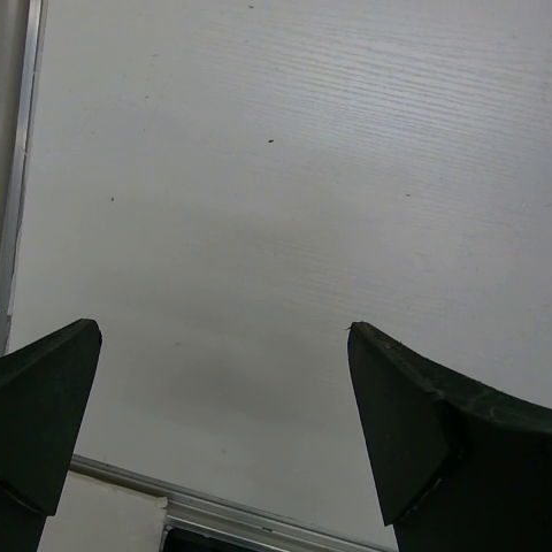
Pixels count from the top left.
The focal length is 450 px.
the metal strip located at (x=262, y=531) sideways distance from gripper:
Right by 3 cm.
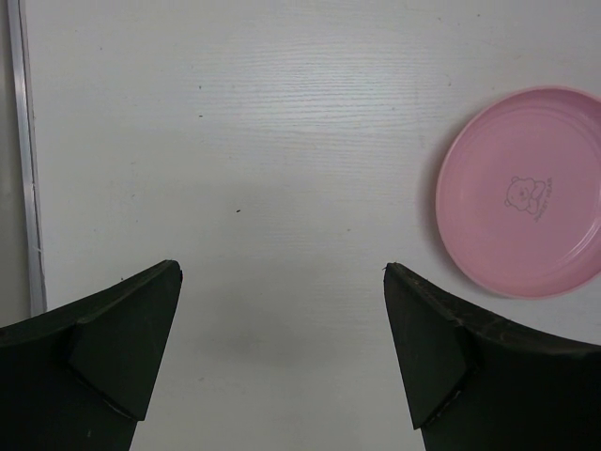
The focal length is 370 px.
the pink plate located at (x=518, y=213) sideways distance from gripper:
Right by 23 cm.
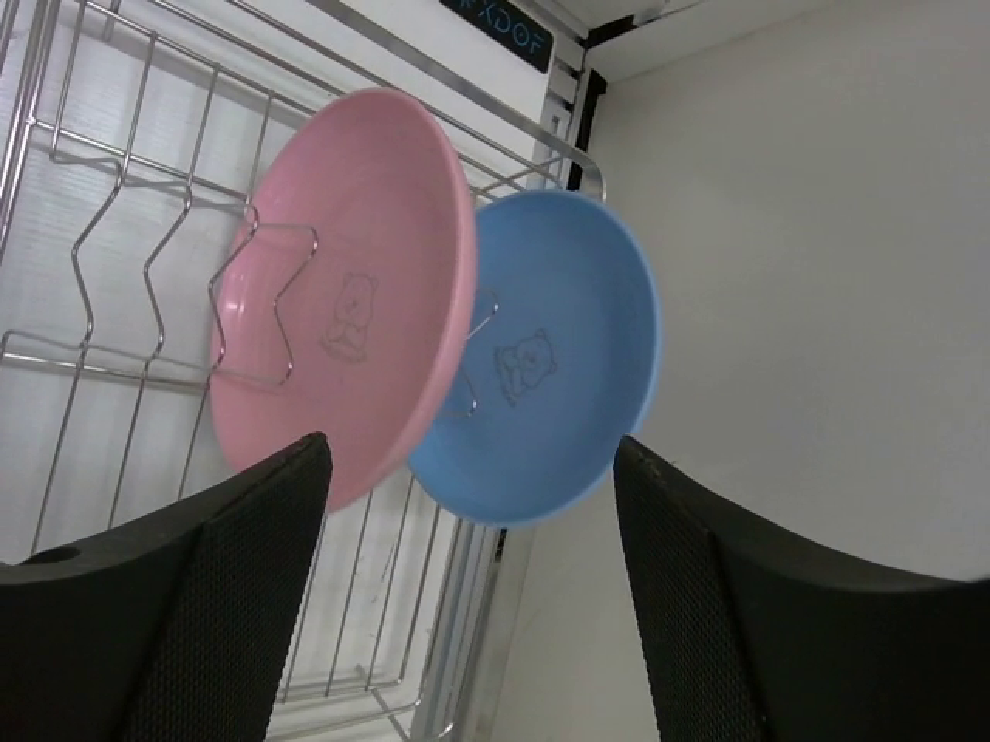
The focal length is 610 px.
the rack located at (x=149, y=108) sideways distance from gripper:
Left by 18 cm.
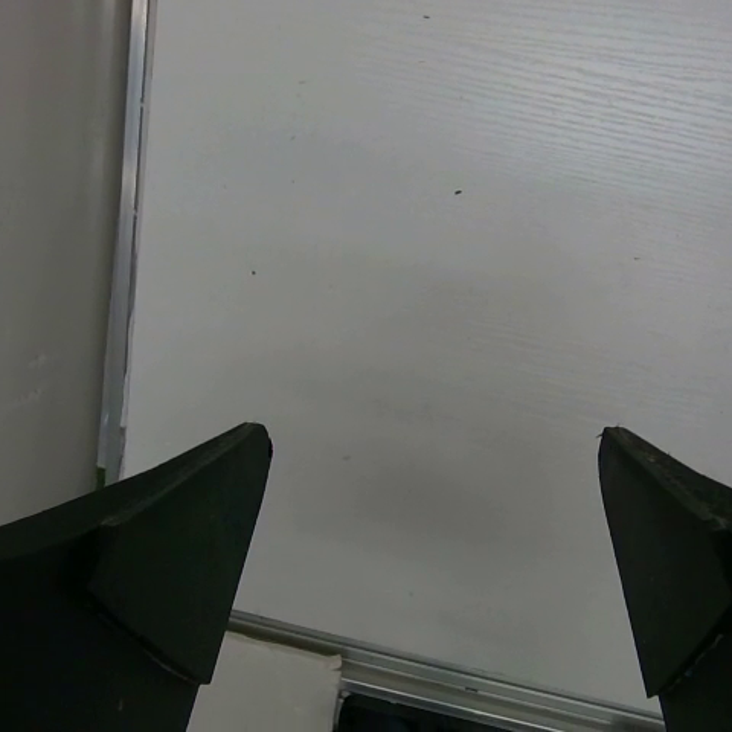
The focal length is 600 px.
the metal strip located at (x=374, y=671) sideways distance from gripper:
Left by 5 cm.
